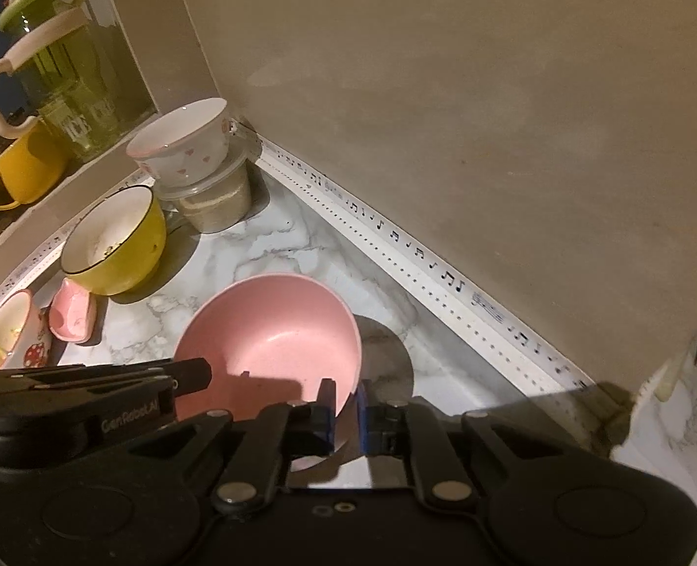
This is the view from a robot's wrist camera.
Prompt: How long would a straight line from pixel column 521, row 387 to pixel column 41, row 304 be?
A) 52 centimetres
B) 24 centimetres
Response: A) 52 centimetres

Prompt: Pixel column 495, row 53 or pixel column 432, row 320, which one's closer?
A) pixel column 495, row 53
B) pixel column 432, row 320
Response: A) pixel column 495, row 53

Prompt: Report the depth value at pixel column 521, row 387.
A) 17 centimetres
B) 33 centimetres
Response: A) 17 centimetres

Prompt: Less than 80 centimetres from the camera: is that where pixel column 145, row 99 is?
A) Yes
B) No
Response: A) Yes

